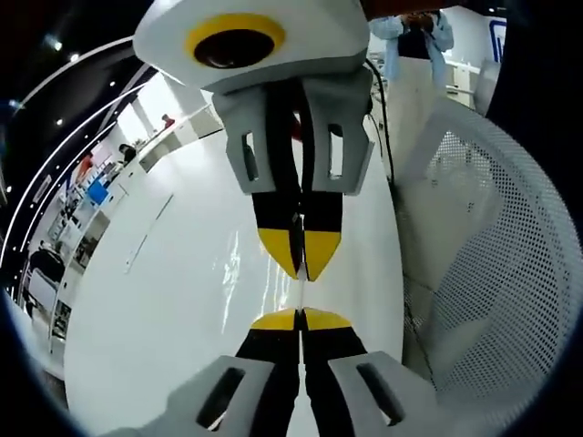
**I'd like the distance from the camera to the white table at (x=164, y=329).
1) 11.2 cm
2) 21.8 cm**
2

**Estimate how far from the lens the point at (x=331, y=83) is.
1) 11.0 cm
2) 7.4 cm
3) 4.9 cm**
2

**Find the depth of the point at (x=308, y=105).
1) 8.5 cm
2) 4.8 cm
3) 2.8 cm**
1

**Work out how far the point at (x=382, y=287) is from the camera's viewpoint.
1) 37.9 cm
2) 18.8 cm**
2

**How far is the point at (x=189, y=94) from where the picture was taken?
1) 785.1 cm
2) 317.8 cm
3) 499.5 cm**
2

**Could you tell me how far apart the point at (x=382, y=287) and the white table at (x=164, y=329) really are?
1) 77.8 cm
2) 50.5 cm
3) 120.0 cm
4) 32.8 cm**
4

